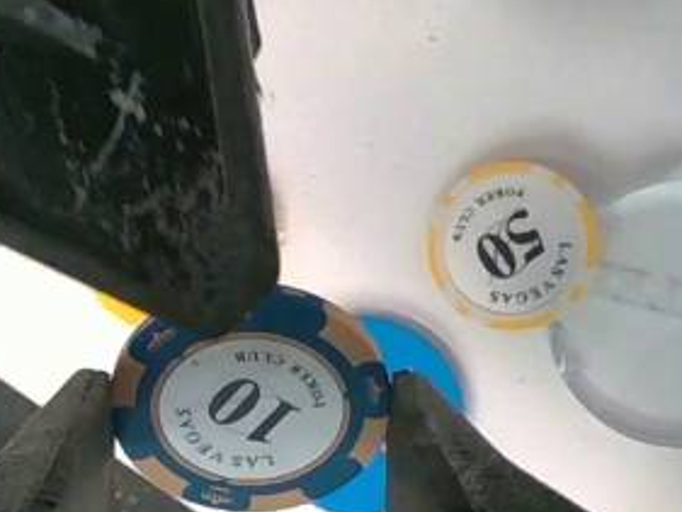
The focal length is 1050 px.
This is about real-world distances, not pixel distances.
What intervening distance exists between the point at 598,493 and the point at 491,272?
0.205 feet

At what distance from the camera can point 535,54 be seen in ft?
0.83

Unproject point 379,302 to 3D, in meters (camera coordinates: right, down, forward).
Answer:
(0.009, 0.011, 0.260)

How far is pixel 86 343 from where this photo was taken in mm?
265

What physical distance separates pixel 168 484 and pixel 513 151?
0.14 meters

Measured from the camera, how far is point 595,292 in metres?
0.25

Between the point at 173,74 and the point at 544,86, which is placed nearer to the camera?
the point at 173,74

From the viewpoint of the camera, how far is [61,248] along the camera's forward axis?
105 millimetres

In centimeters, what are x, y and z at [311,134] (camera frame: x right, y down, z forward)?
(-0.8, -3.0, 25.8)

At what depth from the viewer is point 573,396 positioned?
25.4cm

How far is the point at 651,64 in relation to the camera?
0.25m

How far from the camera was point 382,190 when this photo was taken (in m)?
0.26

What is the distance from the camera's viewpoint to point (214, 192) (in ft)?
0.34

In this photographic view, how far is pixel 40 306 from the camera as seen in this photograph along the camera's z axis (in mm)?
265

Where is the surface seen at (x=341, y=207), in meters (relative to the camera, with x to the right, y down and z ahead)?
(-0.001, -0.012, 0.259)

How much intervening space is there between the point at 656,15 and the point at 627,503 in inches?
4.63

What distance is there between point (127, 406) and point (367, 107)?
0.430 feet

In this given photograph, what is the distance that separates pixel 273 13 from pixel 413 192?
5.6 centimetres

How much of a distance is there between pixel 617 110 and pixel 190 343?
150mm
